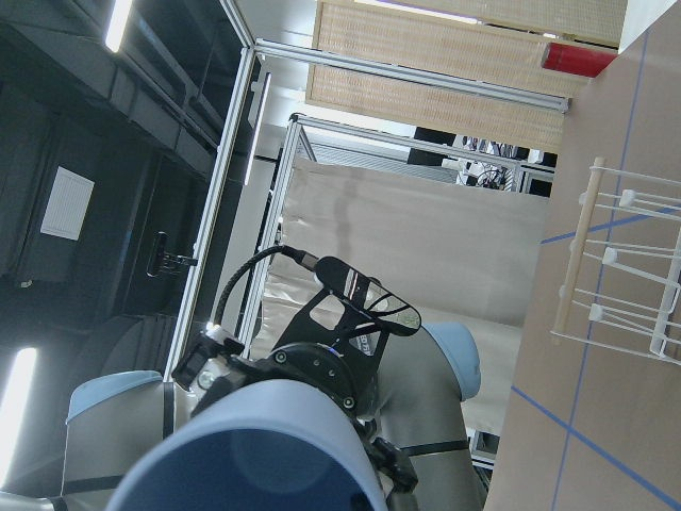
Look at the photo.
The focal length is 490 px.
Depth of point column 317, row 243 from the viewer (feet)? Round it. Return JSON. Answer: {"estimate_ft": 6}
Depth of point column 604, row 229 from the viewer (feet)? Round it. Return JSON. Answer: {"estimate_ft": 3}
Depth of point column 382, row 186 from the viewer (feet)? Round it. Return JSON. Answer: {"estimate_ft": 6}
Depth of point column 410, row 224 from the viewer (feet)? Round it. Return JSON. Answer: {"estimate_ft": 6}
Depth of point column 660, row 327 from the viewer (feet)? Round it. Return JSON. Answer: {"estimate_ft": 2}
Depth of point column 451, row 35 from the viewer (feet)? Round it. Return JSON. Answer: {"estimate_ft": 6}
How far from the camera would you say point column 680, row 238 is (feet)? Round it. Return JSON. Answer: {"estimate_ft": 2}
